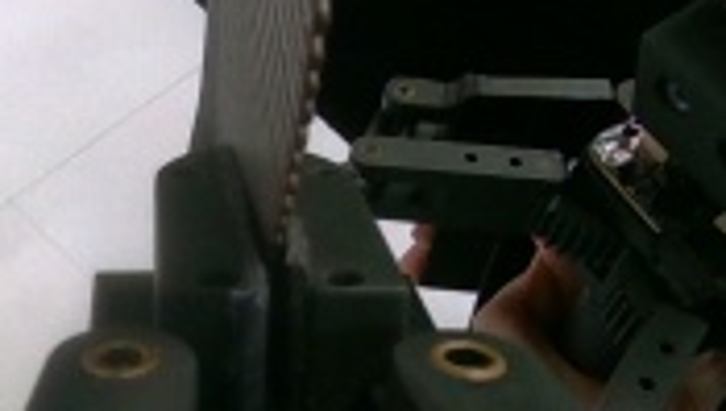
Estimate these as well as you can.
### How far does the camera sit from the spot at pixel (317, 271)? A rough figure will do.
3 inches from the camera.

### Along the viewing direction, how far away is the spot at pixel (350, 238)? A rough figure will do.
Somewhere near 4 inches.

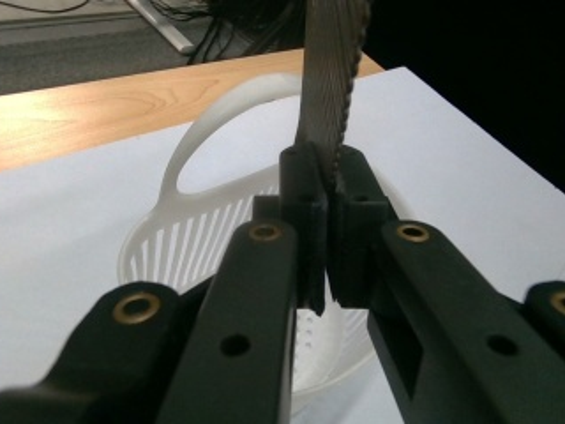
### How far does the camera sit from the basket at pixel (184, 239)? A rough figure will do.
7 inches from the camera.

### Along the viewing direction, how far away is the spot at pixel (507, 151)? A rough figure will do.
Somewhere near 18 inches.

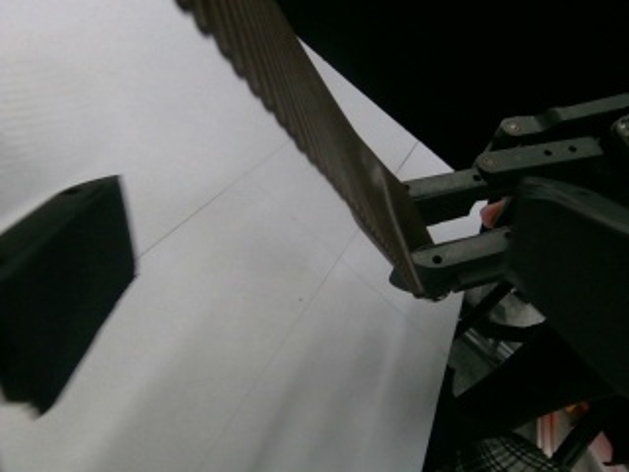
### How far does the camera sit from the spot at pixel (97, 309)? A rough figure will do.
3 inches from the camera.

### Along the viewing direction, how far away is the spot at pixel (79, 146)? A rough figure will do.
Somewhere near 10 inches.

